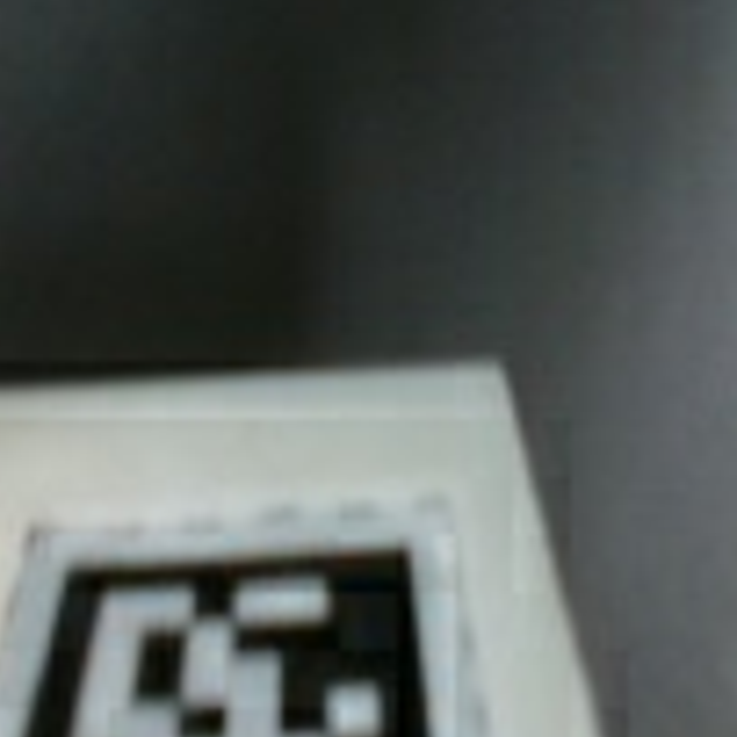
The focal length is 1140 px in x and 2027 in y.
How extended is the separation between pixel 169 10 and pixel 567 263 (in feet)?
0.134

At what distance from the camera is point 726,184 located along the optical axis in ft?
0.371

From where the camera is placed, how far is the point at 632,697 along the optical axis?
12.4cm

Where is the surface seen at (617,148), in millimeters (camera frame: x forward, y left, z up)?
(111, -24, 12)

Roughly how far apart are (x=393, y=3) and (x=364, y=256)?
0.046 feet

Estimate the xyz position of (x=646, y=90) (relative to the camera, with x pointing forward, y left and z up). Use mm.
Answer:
(110, -27, 15)

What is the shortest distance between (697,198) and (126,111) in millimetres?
55

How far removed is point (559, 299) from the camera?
0.114 meters

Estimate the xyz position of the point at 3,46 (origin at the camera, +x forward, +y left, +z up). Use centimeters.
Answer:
(10.4, 3.3, 1.6)

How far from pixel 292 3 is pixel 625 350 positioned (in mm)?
39

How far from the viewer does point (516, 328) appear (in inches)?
4.49

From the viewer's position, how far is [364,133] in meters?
0.108

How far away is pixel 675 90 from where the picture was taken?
111 millimetres

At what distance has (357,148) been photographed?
0.357 ft

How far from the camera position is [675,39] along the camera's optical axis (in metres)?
0.109

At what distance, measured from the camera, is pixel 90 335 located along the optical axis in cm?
11.0

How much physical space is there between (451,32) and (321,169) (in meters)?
0.014
